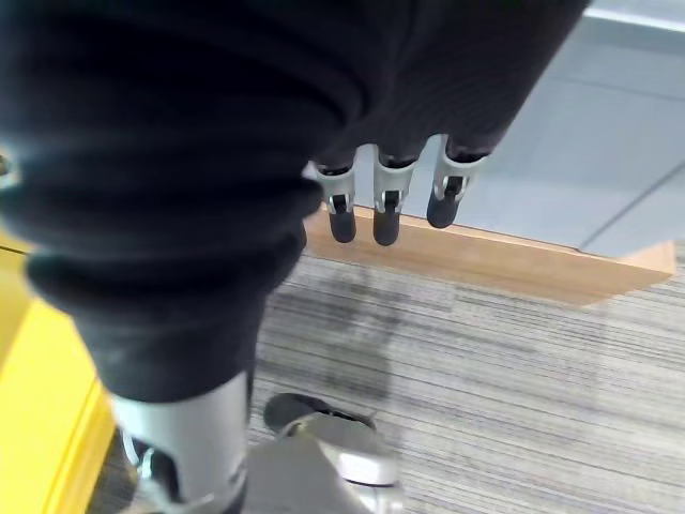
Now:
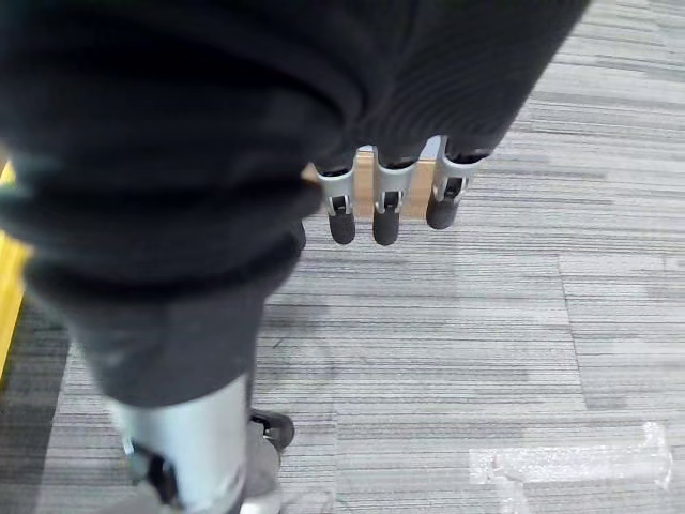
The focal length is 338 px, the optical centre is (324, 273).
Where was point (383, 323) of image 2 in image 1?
[497, 423]
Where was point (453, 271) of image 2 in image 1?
[596, 378]
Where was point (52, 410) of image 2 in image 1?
hidden
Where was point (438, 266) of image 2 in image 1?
[577, 367]
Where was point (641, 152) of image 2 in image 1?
out of view
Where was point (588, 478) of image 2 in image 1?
out of view
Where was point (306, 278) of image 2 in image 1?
[414, 349]
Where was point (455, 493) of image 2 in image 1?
out of view
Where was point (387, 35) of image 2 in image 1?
on the gripper
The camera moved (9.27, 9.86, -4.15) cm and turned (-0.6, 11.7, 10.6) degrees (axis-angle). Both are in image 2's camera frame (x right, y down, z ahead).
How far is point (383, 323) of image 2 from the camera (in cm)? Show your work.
Match in image 1: (497, 423)
Lens distortion: small
Corrected for the turn = (497, 423) rotated by (0.6, -11.7, -10.6) degrees = (438, 381)
Shift in y = 381 - 323 = 58 px
Pixels from centre = 381 - 273 = 108 px
Depth = (focal length * move down - pixels from centre * move ahead) / shift = (338 * 9.86 - 108 * (-4.15)) / 58 = (3332.68 - (-448.2)) / 58 = 3780.88 / 58 = 65.2 cm
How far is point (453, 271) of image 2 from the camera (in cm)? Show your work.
Match in image 1: (596, 378)
Lens distortion: small
Corrected for the turn = (596, 378) rotated by (0.6, -11.7, -10.6) degrees = (509, 322)
Shift in x = 509 - 453 = 56 px
Pixels from centre = 509 - 324 = 185 px
Depth = (focal length * move right - pixels from centre * move ahead) / shift = (338 * 9.27 - 185 * (-4.15)) / 56 = (3133.26 - (-767.75)) / 56 = 3901.01 / 56 = 69.7 cm
